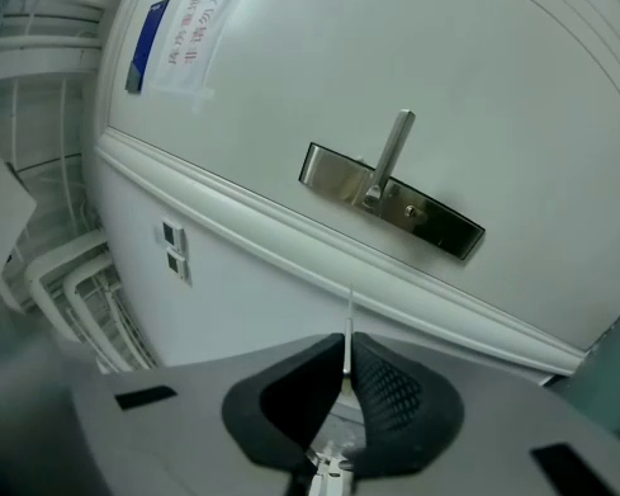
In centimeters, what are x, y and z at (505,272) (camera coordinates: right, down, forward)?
(36.8, 5.3, 25.2)

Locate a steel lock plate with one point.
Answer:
(393, 203)

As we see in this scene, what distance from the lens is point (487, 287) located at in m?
0.279

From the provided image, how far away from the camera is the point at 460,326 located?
312 mm

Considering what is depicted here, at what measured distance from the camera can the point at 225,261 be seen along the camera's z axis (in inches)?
19.47

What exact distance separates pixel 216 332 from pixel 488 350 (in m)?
0.879

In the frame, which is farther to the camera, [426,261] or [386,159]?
[426,261]

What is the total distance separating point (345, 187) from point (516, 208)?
0.301 meters

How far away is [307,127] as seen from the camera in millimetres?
287

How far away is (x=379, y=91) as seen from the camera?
0.728 ft

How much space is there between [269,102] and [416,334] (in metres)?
0.568

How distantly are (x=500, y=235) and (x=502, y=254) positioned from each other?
4.2cm

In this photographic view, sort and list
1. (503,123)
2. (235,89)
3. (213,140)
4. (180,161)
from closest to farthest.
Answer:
(503,123), (235,89), (213,140), (180,161)

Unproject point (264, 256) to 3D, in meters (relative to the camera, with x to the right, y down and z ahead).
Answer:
(-0.093, 0.018, 0.395)

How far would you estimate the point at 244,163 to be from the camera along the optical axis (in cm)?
35.9

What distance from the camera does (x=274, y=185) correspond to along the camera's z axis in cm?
35.6

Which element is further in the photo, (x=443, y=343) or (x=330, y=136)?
(x=443, y=343)

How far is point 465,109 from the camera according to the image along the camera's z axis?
0.182 meters

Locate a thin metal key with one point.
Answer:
(348,327)

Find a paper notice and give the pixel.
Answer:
(185,43)
